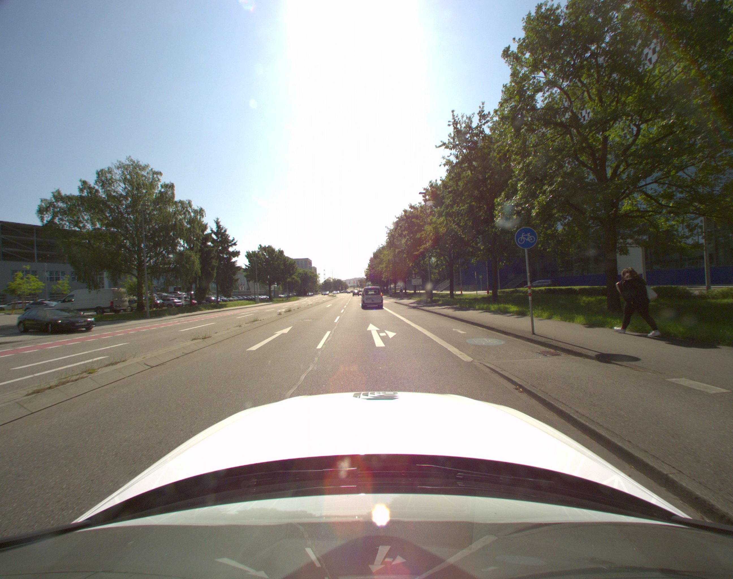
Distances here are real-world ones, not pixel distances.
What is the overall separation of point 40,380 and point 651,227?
22.3 metres

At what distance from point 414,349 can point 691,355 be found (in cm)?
490

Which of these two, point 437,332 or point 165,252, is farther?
point 165,252

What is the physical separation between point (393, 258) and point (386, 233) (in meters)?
4.81

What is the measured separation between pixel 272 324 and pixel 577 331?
38.8 ft

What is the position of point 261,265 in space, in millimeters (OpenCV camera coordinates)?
(-26335, -5223, 65739)

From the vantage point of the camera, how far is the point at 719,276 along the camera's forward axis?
24137 mm

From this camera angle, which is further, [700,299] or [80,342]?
[700,299]

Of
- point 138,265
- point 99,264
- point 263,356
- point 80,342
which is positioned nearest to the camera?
point 263,356

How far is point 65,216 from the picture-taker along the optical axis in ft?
81.9

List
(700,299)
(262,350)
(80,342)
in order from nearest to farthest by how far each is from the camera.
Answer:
(262,350) < (80,342) < (700,299)

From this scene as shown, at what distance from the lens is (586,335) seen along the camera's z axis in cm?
687

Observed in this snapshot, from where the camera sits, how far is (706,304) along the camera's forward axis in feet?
39.2

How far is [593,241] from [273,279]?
65.1 m

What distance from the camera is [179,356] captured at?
6649 millimetres

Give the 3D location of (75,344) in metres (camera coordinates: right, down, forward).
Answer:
(-11.45, 2.15, 10.59)

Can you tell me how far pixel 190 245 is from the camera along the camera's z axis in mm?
31118

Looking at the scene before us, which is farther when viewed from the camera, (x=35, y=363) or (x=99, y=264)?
(x=99, y=264)

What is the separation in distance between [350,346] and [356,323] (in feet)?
16.6

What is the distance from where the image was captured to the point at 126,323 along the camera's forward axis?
20.2 m

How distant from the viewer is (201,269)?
3431cm

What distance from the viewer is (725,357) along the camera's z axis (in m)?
4.51

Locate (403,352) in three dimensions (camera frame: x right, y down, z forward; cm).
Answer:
(76, 151, 650)
